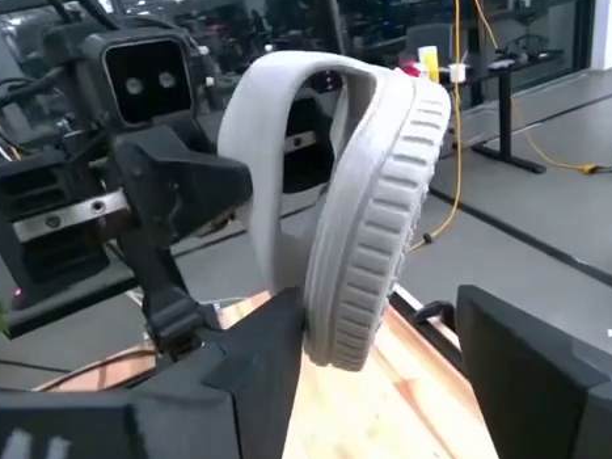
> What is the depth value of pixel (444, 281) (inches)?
90.1 in
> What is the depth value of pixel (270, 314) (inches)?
3.4 in
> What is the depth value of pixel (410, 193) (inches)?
3.6 in
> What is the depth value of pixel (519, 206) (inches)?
109.7 in
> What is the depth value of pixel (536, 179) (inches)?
120.7 in
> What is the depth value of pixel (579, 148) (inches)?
131.0 in
